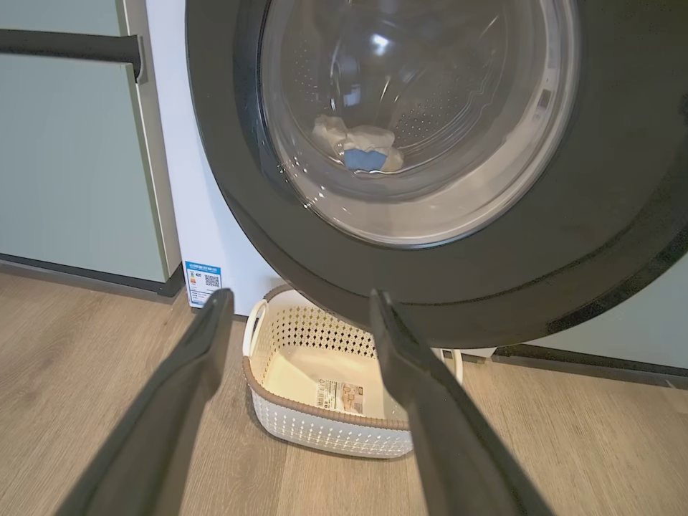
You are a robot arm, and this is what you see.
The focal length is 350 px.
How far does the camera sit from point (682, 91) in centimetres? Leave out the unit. 19.8
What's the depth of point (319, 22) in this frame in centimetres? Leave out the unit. 38.9
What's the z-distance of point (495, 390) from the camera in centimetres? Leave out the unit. 67.8
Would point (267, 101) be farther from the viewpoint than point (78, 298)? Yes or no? No
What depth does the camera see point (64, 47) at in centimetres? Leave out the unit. 39.6
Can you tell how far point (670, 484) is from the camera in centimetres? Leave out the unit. 59.1
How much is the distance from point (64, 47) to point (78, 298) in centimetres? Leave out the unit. 52.4
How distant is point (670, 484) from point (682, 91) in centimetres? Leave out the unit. 68.4
